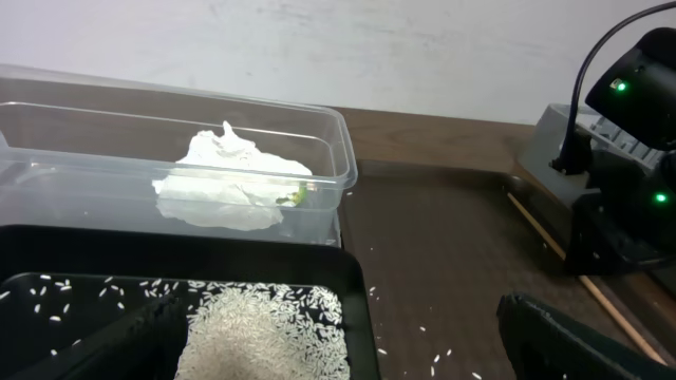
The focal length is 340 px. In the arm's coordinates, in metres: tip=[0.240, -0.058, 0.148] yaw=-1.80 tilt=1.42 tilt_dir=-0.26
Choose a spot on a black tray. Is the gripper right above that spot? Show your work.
Black tray: at (76, 253)
Spot straight below the gripper: below the picture
Error right in the picture ≈ -0.169 m
Error up in the picture ≈ 0.119 m
Picture right, in the arm's axes = (cos(yaw), sin(yaw)) = (cos(-1.80), sin(-1.80)) = (-0.227, -0.974)
Picture up, in the arm's axes = (-sin(yaw), cos(yaw)) = (0.974, -0.227)
Move = error right × picture right + error up × picture up = -0.169 × (-0.227, -0.974) + 0.119 × (0.974, -0.227) = (0.154, 0.138) m
Goal = tip + move = (0.240, -0.058) + (0.154, 0.138) = (0.394, 0.080) m
Distance to move = √(0.154² + 0.138²) = 0.207 m
Lined up (within 0.02 m)? 0.207 ≥ 0.02, so no
